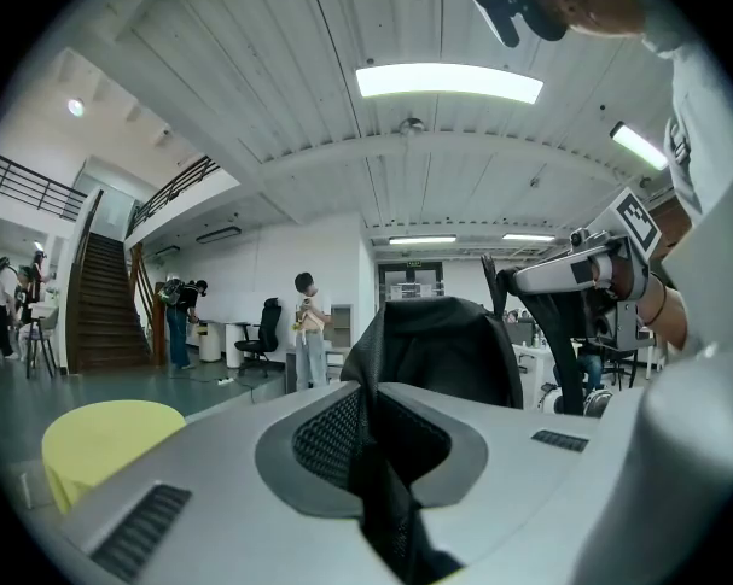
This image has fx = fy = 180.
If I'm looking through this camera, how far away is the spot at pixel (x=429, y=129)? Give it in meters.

1.36 m.

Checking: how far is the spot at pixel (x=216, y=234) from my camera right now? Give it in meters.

2.65 m.

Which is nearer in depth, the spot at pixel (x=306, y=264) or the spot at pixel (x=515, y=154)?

The spot at pixel (x=515, y=154).

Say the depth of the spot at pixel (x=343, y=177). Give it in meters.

2.12 m.

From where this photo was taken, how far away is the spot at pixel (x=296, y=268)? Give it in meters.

2.90 m.

